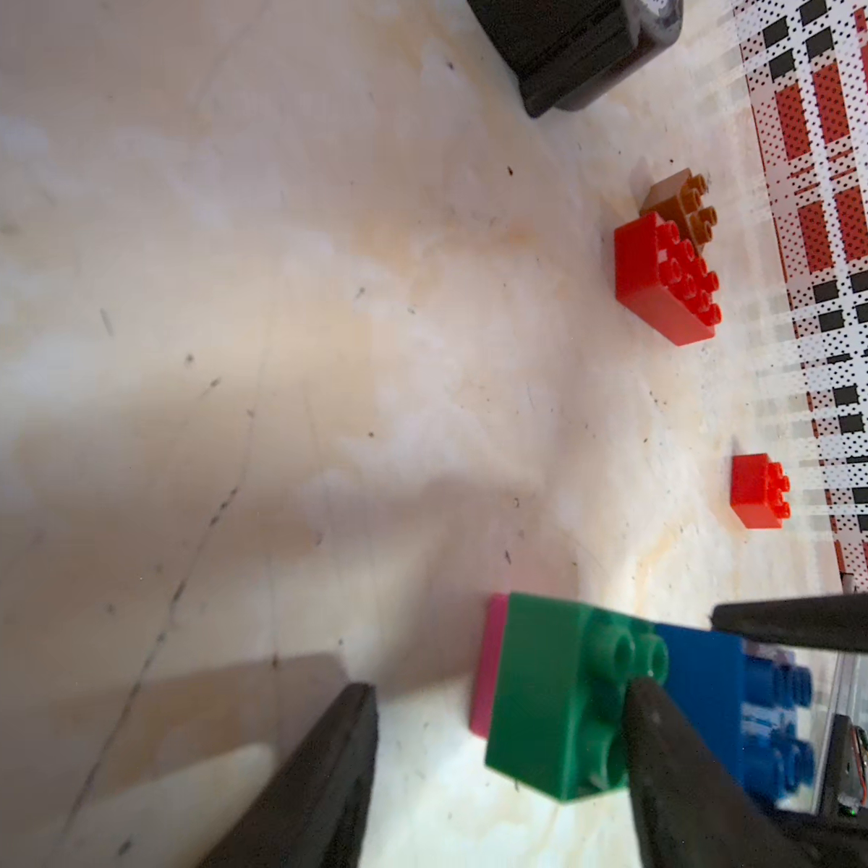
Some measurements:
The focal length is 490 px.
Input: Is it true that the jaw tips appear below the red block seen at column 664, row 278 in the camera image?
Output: Yes
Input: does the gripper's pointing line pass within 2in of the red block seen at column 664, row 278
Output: No
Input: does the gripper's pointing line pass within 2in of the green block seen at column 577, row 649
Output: Yes
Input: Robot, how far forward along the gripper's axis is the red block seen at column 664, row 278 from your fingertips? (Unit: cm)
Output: About 14.1cm
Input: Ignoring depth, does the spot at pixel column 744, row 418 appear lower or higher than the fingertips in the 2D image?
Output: Higher
